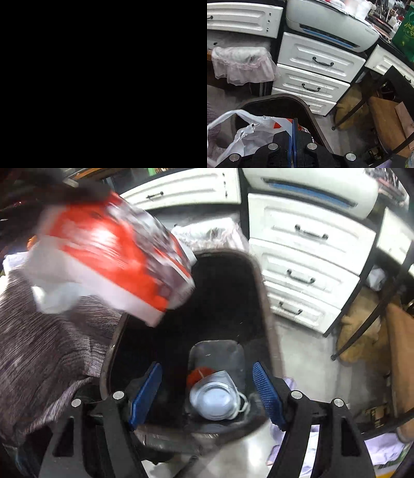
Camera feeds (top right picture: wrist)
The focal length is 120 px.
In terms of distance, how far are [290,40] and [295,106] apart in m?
0.317

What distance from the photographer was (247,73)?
59.6 centimetres

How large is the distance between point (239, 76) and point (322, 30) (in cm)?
49.2

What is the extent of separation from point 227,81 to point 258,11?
1.456 ft

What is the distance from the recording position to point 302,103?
0.344 metres

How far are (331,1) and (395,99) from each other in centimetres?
99.6

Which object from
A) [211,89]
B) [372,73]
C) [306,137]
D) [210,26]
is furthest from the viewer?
[372,73]

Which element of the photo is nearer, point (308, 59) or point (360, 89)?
point (308, 59)

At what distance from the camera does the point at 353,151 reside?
2.841 feet

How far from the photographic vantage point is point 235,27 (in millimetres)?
453

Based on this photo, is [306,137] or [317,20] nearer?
[306,137]

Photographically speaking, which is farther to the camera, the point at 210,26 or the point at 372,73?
the point at 372,73

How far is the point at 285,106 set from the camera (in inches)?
14.36

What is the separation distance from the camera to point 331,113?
3.452ft

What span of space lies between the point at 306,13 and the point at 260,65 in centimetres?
32.9

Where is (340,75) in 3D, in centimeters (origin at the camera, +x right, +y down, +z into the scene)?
(16.5, -4.7, 67.3)

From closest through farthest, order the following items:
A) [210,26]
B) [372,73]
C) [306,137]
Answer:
1. [306,137]
2. [210,26]
3. [372,73]

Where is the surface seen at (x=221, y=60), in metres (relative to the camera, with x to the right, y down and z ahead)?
(-0.466, -0.137, 0.524)

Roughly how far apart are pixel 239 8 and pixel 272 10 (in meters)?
0.152

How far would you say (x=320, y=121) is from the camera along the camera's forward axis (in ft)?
3.170

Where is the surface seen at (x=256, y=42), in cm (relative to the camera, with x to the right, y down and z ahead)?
(-27.9, -22.5, 58.5)

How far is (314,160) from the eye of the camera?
6.8 cm

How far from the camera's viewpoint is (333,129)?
94.5 cm
